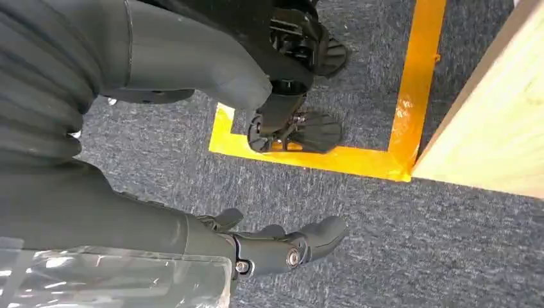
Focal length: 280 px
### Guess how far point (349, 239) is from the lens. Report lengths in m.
about 0.626 meters

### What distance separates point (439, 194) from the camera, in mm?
about 571 millimeters

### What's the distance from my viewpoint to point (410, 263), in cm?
about 57.3 centimeters

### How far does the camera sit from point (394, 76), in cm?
about 63.8 centimeters

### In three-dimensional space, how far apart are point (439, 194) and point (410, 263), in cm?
about 15.6 centimeters

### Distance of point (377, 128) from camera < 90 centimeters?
yes

